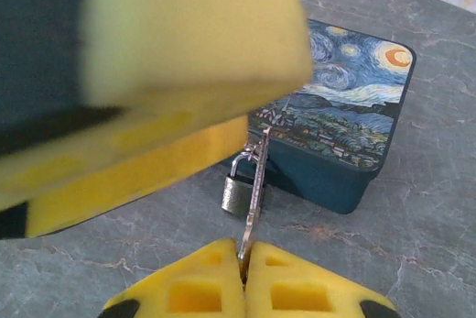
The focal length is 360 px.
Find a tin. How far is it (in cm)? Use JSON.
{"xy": [354, 120], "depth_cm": 24.4}
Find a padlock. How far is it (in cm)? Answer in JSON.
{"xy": [235, 194], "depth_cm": 28.6}
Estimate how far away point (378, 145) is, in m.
0.232
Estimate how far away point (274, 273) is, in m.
0.074
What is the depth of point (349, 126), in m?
0.241
